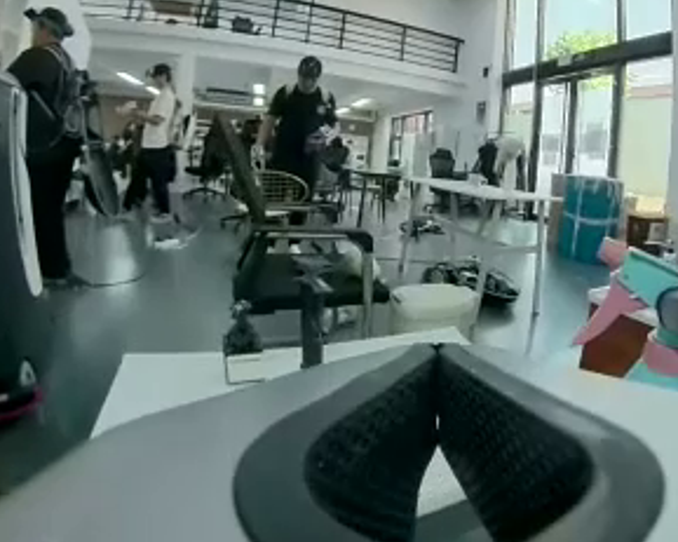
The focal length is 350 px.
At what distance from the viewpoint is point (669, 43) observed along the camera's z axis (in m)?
2.29

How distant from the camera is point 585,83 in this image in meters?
3.67

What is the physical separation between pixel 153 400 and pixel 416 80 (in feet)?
21.53

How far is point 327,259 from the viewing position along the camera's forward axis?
1447 mm

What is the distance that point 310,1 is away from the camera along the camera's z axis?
5.23 meters

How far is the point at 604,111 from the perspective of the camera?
11.461ft

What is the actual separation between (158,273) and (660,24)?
5692 millimetres

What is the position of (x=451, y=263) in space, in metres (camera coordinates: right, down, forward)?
(0.813, -0.031, 2.530)

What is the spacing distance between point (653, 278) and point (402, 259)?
103.70 inches

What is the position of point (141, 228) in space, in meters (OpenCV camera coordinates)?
(-1.973, -0.339, 3.488)

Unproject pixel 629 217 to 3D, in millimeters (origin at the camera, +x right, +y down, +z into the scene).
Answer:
(3094, -424, 2989)

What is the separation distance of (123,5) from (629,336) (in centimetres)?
717.9

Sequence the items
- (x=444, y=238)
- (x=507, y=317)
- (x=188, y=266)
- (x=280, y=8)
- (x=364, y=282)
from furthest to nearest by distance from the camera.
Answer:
(x=280, y=8) > (x=444, y=238) > (x=188, y=266) > (x=507, y=317) > (x=364, y=282)

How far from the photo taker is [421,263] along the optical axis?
9.800ft

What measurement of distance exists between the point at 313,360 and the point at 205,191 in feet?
17.24

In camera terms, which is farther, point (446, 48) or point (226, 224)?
point (446, 48)

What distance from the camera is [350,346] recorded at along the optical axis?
2.629 ft

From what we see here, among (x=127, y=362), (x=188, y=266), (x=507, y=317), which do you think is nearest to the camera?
(x=127, y=362)

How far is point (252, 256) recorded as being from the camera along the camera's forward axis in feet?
3.58

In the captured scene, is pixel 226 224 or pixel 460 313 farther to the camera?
pixel 226 224

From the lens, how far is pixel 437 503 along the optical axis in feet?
1.36

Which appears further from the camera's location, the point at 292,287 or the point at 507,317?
the point at 507,317

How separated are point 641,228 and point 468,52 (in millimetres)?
4797
